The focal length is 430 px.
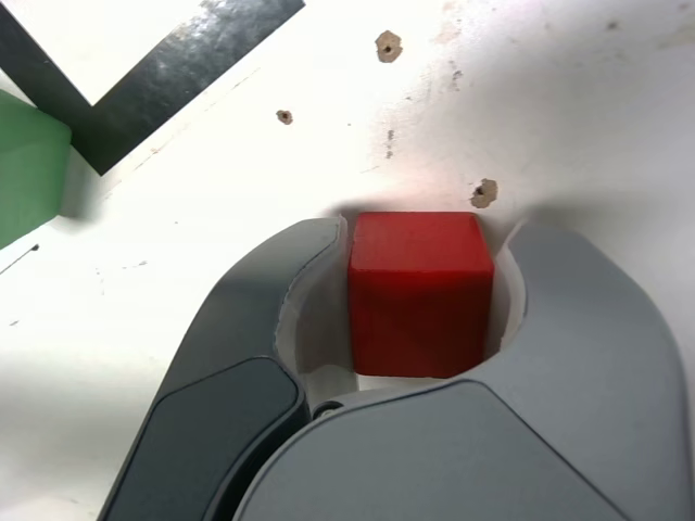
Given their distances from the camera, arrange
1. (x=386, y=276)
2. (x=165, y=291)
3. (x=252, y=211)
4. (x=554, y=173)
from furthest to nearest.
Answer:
(x=165, y=291) > (x=252, y=211) > (x=554, y=173) > (x=386, y=276)

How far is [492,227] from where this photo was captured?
14.9 cm

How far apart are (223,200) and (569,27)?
122 mm

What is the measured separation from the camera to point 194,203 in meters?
0.159

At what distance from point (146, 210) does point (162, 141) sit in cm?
3.0

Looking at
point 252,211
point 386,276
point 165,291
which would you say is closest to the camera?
point 386,276

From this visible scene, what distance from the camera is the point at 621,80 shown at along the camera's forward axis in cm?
12.1

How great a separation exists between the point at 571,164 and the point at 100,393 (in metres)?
0.244

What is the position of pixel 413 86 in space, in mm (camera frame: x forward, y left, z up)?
(129, -21, 54)

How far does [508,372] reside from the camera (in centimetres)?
6.4

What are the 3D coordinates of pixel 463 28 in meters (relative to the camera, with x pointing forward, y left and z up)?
(0.120, -0.034, 0.066)

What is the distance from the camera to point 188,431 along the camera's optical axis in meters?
0.065

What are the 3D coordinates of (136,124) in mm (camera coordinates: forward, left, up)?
(146, 72, 48)

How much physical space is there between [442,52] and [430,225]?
0.052 meters

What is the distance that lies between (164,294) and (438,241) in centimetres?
12.2

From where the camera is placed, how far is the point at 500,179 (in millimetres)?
140

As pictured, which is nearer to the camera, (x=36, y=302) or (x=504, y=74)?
(x=504, y=74)

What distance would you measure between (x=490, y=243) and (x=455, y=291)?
1.85 inches

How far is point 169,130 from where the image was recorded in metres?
0.146

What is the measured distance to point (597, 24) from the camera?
4.53 inches

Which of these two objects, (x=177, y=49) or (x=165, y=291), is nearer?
(x=177, y=49)

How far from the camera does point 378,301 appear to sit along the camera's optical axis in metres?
0.118

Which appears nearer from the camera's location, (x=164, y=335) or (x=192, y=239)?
(x=192, y=239)
